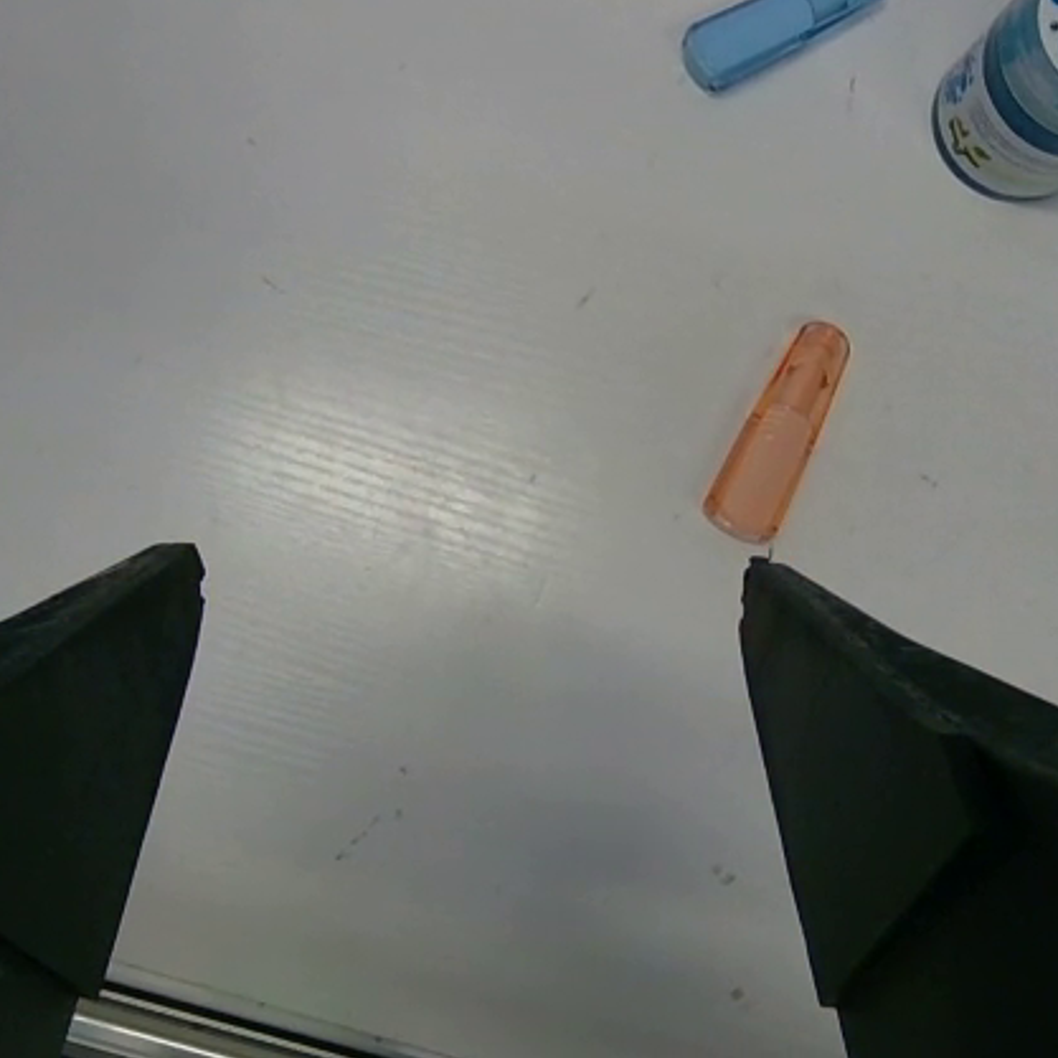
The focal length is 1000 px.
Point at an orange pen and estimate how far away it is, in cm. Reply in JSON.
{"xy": [762, 473], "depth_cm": 35.4}
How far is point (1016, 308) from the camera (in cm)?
37.5
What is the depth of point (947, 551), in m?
0.363
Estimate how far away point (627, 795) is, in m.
0.351
